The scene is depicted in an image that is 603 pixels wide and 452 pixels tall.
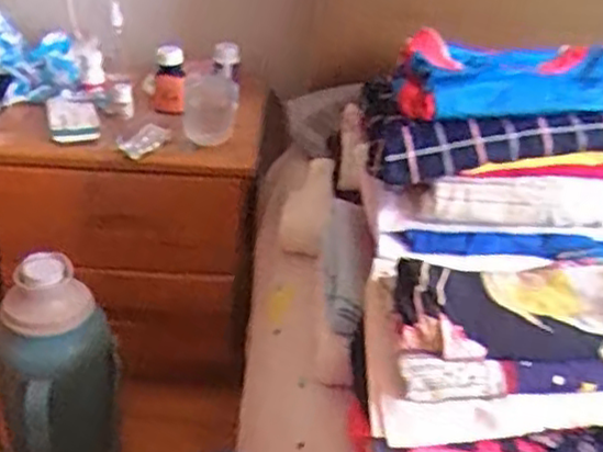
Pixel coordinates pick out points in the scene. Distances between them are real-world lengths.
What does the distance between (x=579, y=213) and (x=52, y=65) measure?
3.046 ft

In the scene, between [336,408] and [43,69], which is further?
[43,69]

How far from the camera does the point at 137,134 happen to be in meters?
1.179

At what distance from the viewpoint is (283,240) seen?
1.048 meters

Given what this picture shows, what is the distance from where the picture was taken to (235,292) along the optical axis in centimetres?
120.3

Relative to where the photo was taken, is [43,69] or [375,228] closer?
[375,228]

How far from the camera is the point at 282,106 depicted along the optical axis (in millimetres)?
1368

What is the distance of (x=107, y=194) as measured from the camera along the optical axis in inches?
44.54

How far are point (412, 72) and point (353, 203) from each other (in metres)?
0.183

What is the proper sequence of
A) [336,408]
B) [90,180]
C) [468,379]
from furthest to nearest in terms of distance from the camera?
[90,180] → [336,408] → [468,379]

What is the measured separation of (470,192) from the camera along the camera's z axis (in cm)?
77.8

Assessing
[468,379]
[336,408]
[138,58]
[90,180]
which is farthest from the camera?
[138,58]

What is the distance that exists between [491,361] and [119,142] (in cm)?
69.4

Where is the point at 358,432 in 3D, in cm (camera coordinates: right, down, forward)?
(5.0, 18.0, 67.1)

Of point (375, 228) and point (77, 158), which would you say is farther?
point (77, 158)

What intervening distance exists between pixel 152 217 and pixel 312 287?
1.114 ft

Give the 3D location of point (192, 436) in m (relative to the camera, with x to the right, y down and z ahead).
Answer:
(-0.185, 0.358, 1.307)

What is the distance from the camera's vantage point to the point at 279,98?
1.375 meters

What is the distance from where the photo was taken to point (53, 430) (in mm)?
975

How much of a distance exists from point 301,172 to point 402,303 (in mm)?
473

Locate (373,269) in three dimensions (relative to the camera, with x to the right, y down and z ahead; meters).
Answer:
(0.071, 0.042, 0.751)

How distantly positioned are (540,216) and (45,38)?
3.120ft

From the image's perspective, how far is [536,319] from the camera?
69.6 centimetres
